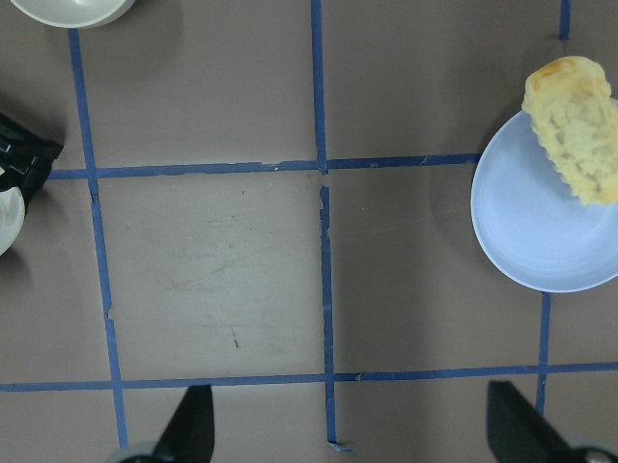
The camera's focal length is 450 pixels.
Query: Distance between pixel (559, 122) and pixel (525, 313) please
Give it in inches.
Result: 8.3 inches
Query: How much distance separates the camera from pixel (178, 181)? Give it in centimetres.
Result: 47.2 centimetres
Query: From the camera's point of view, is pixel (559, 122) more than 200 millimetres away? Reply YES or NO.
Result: YES
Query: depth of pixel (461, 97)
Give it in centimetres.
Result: 45.6 centimetres
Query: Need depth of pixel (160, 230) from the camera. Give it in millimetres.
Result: 481 millimetres
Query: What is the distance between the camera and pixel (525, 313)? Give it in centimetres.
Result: 49.7 centimetres
